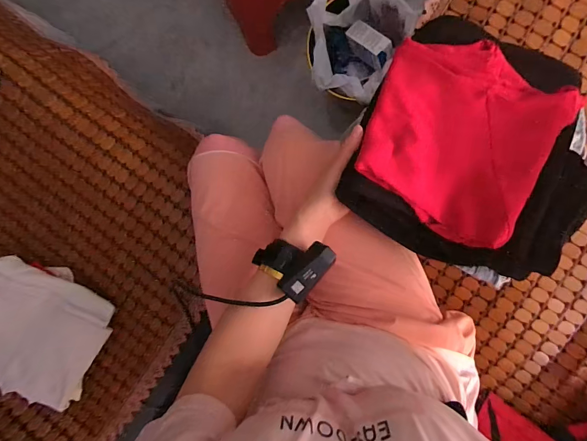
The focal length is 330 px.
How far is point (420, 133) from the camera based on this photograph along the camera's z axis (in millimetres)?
371

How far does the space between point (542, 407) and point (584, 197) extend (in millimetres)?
325

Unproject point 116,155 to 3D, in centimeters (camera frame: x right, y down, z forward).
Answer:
(-29.3, -10.8, 57.1)

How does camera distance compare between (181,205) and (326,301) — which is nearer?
(326,301)

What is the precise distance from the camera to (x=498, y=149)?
0.359 m

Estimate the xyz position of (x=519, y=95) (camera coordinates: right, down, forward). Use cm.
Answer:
(25.5, -14.0, 35.2)

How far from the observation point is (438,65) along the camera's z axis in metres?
0.367

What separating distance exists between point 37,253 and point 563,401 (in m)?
0.863

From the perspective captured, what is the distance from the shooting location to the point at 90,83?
0.608m

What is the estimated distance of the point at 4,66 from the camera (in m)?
0.561

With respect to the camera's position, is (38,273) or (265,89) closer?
(38,273)

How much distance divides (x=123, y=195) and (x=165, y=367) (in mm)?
304

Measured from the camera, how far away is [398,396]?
27.9cm

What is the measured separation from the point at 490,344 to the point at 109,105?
0.742m

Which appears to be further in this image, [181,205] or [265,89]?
[265,89]

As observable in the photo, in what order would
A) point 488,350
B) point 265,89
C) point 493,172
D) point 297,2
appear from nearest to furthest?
1. point 493,172
2. point 488,350
3. point 297,2
4. point 265,89

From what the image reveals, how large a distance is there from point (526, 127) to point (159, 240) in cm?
54.6

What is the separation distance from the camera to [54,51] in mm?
593

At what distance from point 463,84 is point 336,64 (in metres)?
0.454

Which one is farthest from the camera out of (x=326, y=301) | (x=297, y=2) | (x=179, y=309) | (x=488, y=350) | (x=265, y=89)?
(x=265, y=89)

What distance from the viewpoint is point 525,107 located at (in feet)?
1.141

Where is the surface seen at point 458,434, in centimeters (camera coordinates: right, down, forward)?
(12.1, 15.6, 23.2)

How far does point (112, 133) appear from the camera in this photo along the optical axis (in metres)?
0.577
